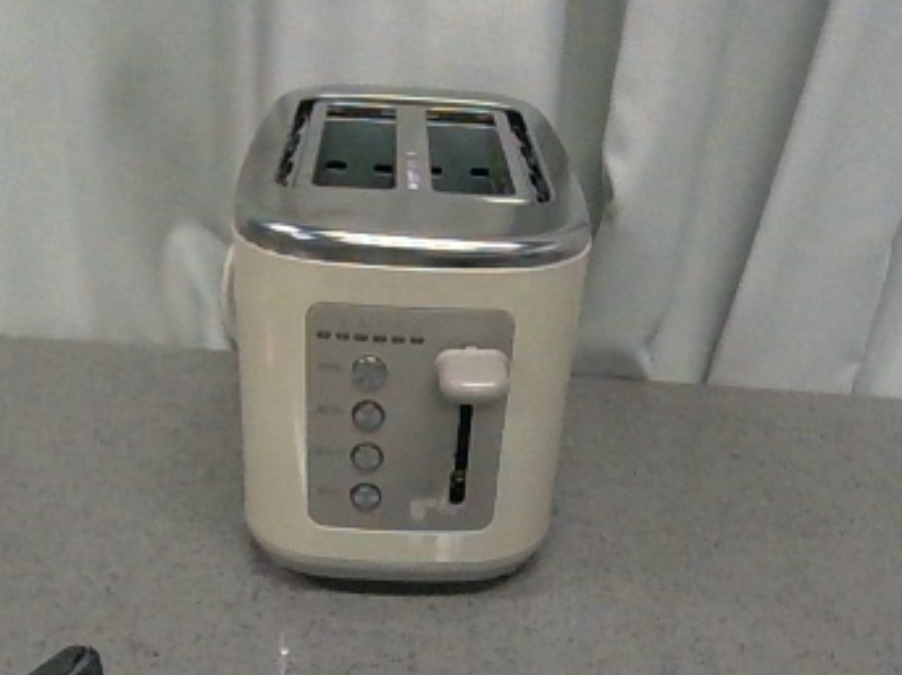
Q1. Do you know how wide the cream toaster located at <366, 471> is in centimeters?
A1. 14.5 cm

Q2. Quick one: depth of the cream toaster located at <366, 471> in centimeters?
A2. 46.0 cm

